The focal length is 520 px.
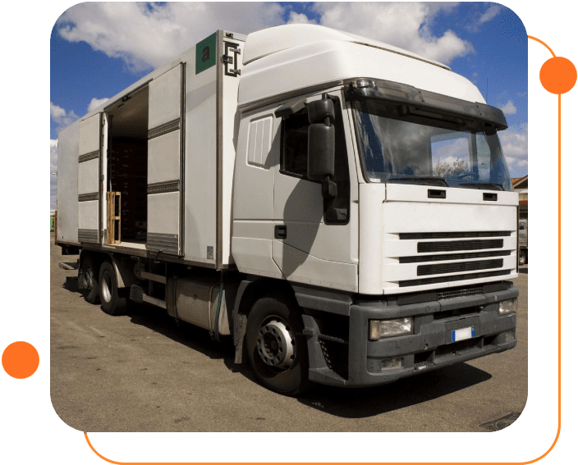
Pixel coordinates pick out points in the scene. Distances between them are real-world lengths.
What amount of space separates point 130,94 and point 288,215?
4531mm

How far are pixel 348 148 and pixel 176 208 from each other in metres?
3.14

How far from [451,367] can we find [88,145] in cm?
778

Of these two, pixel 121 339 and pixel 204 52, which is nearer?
pixel 204 52

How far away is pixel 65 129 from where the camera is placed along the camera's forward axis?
37.9 feet

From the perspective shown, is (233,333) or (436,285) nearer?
(436,285)

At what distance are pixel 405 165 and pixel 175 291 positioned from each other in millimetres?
4122

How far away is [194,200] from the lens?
645 centimetres

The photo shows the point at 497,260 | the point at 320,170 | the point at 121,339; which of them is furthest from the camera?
the point at 121,339

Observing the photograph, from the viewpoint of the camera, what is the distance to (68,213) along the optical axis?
11.4 metres

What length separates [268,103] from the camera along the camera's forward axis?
5.47 metres

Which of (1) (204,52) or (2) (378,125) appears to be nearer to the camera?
(2) (378,125)

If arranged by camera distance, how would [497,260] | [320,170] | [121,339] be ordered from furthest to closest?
[121,339]
[497,260]
[320,170]

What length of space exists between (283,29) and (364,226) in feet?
7.97

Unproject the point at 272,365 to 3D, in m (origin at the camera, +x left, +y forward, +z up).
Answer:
(0.17, 5.38, -1.38)

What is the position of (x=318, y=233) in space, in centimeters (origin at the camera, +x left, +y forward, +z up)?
(-27, 482, -1)

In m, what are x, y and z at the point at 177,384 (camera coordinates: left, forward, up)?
(1.22, 5.67, -1.66)

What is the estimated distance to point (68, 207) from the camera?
37.4 ft

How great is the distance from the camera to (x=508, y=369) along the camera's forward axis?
20.1ft

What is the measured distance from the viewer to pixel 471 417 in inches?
186

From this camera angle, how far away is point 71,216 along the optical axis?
11.2m

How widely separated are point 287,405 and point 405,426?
1.15m

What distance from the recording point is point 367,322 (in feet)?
14.5
